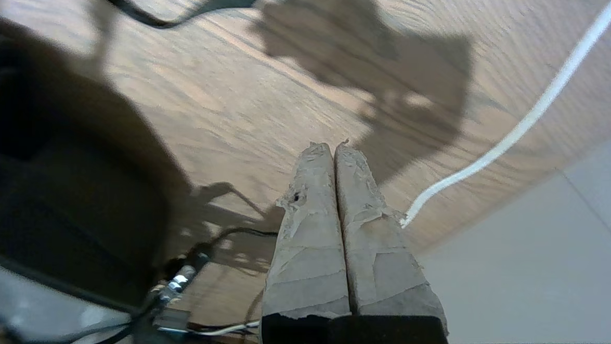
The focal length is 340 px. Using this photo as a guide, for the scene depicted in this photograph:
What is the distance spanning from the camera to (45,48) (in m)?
0.381

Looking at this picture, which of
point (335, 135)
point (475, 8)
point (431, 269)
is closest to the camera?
point (475, 8)

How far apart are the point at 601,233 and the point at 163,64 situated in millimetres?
640

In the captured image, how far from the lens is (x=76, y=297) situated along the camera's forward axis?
275 mm

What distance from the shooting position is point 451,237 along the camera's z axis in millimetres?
672

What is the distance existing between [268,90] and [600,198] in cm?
51.4

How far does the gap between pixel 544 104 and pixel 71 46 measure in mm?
602

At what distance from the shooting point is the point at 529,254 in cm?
54.7

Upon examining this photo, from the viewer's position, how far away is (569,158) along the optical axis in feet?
1.745

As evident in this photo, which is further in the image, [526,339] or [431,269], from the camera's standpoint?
[431,269]

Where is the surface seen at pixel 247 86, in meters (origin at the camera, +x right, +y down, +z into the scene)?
(-0.073, -0.108, 0.422)

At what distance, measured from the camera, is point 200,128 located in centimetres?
46.5

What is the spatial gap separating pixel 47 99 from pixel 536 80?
0.631 m

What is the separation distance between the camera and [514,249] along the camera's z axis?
0.571m

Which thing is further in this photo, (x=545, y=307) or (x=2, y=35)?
(x=545, y=307)

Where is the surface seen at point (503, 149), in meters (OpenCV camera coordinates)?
(0.302, -0.035, 0.512)

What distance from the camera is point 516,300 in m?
0.533

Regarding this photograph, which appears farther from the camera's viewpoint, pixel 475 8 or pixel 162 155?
pixel 162 155

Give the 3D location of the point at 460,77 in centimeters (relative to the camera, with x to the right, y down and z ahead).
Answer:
(19.7, -12.0, 42.5)

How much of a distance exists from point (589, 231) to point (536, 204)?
0.087 m

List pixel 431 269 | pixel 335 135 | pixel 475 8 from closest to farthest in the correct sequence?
pixel 475 8
pixel 335 135
pixel 431 269

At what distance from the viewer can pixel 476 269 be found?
0.612 meters

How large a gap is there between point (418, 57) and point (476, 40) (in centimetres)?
6.8
